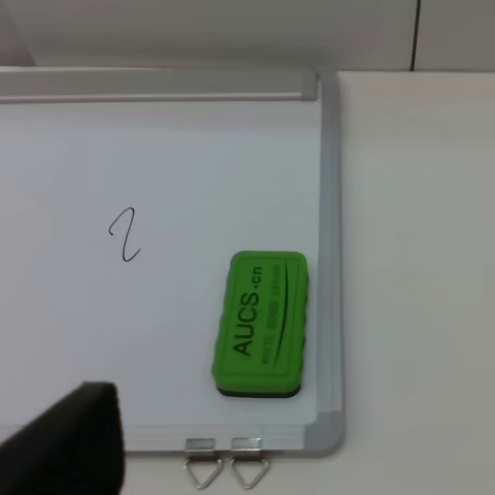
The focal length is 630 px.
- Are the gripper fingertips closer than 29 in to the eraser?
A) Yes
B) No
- A
